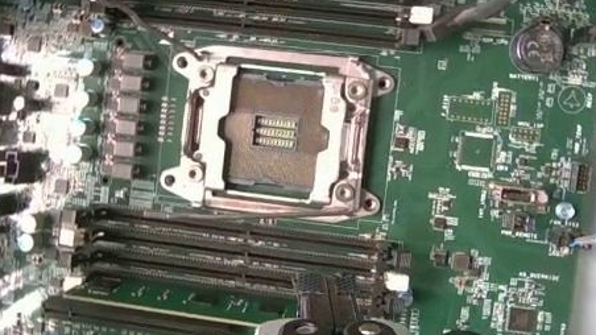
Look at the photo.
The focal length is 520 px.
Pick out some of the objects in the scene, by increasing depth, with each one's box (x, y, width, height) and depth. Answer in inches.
1. metal CPU socket: [161, 46, 233, 173]; 9.5 in
2. black RAM slot: [42, 295, 190, 40]; 9.6 in
3. black RAM slot: [88, 220, 294, 52]; 9.6 in
4. black RAM slot: [84, 260, 211, 38]; 9.7 in

